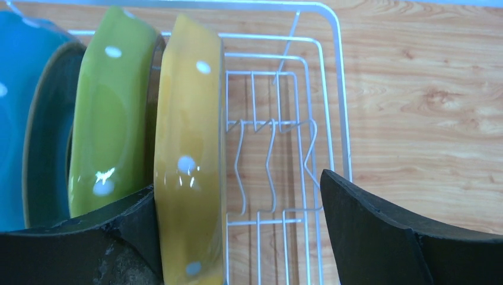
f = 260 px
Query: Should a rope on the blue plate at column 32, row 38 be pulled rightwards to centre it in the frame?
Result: yes
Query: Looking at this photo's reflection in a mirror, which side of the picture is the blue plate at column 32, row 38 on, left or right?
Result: right
